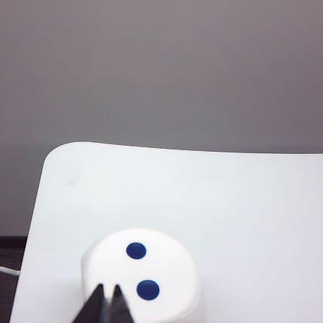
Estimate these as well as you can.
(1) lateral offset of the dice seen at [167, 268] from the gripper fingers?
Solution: 0.027 m right
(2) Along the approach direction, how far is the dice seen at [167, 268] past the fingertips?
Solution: roughly 0.104 m
